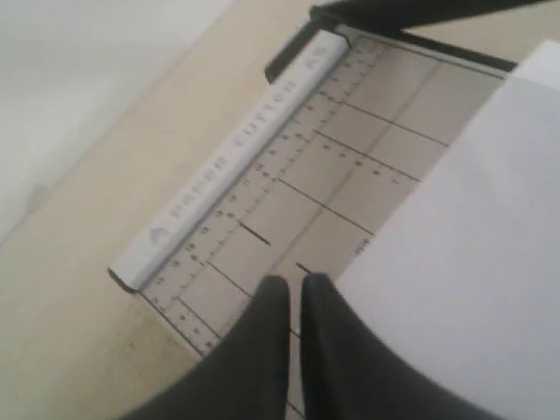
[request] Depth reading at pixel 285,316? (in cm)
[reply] 10.0
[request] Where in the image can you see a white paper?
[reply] 504,263
